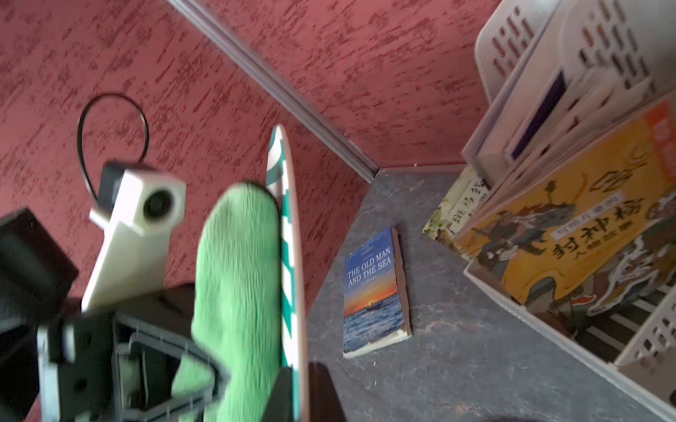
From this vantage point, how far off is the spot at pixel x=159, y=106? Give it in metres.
0.615
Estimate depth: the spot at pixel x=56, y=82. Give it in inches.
20.4
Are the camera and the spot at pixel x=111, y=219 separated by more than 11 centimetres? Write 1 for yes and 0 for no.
1
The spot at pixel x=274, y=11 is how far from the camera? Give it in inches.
21.8
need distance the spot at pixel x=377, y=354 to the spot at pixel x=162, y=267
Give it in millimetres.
465
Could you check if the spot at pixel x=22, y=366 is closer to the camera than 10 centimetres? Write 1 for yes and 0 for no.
0
